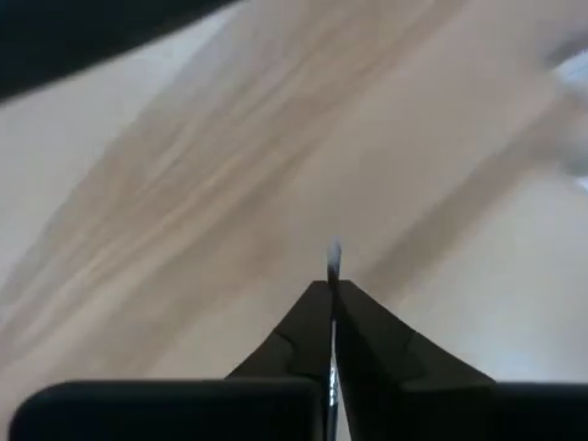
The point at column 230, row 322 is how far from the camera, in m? It's roughly 0.134 metres from the lens.
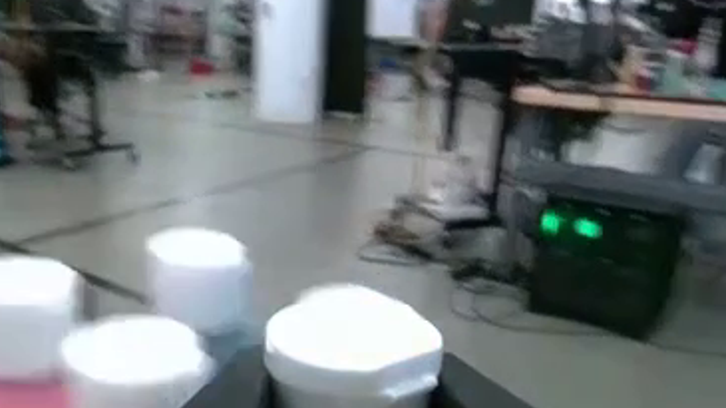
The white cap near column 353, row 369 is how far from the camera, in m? It's roughly 0.087 metres from the lens.
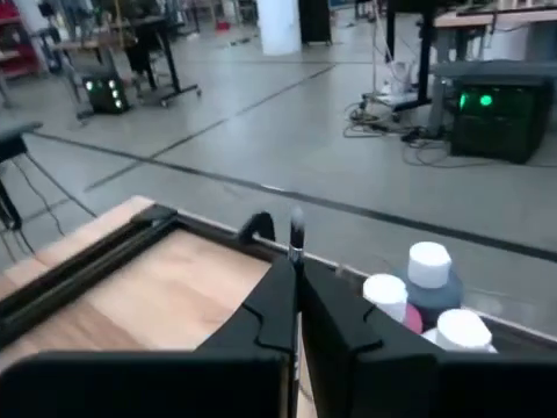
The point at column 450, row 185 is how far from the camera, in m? It's roughly 2.340 metres from the lens.
